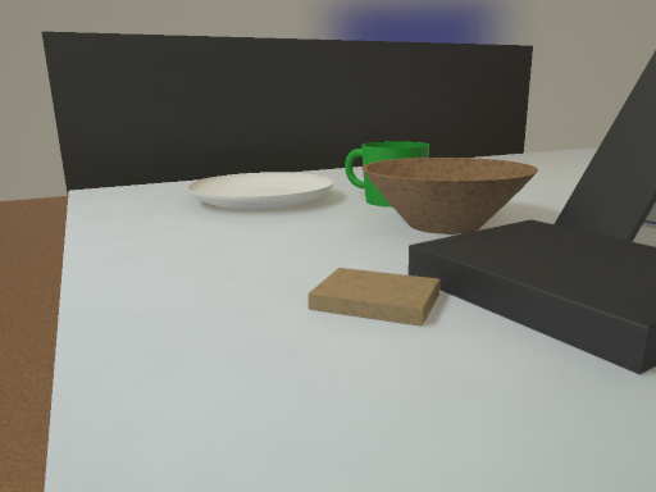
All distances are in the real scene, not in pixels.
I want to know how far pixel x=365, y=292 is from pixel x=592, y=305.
125 millimeters

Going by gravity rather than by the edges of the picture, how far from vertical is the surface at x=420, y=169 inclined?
38°

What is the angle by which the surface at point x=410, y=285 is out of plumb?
90°

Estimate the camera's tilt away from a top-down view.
74°

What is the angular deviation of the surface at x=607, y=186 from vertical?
35°

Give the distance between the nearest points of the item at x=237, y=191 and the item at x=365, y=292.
229 millimeters

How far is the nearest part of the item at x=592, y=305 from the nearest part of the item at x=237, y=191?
236 millimeters

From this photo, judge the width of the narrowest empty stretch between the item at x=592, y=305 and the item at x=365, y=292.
6 millimeters

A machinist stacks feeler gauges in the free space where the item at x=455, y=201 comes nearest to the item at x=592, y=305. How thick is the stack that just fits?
33 millimeters

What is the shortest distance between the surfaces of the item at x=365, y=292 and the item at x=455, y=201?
119 millimeters

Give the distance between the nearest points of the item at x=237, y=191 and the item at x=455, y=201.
81 millimeters

